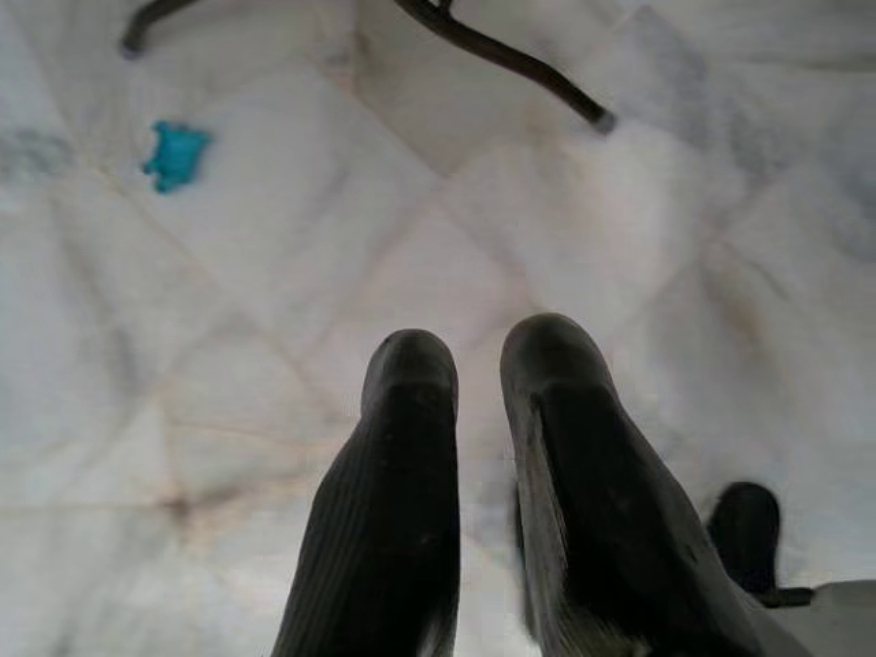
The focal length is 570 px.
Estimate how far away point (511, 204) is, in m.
0.687
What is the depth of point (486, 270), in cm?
68.3
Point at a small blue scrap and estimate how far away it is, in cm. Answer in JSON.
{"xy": [175, 152], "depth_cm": 75.5}
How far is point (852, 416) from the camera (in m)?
0.626
